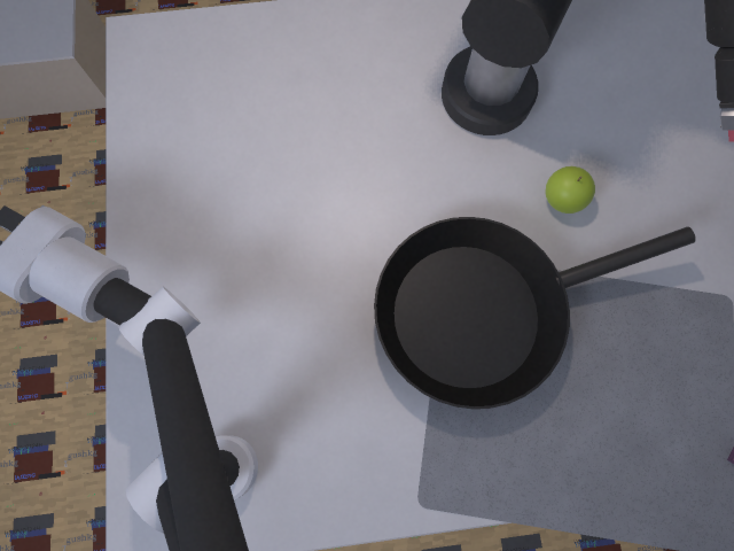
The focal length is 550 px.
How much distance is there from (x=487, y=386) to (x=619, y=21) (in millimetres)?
597

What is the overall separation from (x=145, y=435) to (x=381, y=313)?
326 mm

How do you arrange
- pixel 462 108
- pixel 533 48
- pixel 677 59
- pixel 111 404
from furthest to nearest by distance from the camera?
pixel 677 59 → pixel 462 108 → pixel 111 404 → pixel 533 48

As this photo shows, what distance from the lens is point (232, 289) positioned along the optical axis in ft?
2.388

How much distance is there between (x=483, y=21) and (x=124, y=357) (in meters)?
0.589

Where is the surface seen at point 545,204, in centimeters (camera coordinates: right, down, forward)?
(24.6, -9.7, 76.3)

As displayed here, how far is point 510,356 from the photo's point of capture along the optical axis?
0.702m

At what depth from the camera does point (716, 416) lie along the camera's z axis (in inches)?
27.08

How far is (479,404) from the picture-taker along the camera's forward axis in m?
0.649

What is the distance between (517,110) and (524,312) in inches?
10.99

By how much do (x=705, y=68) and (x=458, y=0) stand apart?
1.257ft

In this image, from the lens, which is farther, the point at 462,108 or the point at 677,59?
the point at 677,59

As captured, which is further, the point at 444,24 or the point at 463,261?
the point at 444,24

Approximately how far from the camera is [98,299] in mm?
595

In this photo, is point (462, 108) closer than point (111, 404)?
No

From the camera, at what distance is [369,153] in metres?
0.782

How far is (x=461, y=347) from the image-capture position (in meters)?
0.705

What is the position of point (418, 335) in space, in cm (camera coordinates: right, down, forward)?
(6.5, 7.7, 70.8)

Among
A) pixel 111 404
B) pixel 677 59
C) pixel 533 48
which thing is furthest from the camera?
pixel 677 59

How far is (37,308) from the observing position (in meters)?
1.539

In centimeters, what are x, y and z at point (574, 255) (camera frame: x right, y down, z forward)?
(27.9, -2.7, 74.4)

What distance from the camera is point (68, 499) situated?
1.407 meters

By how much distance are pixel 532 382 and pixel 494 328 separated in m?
0.085
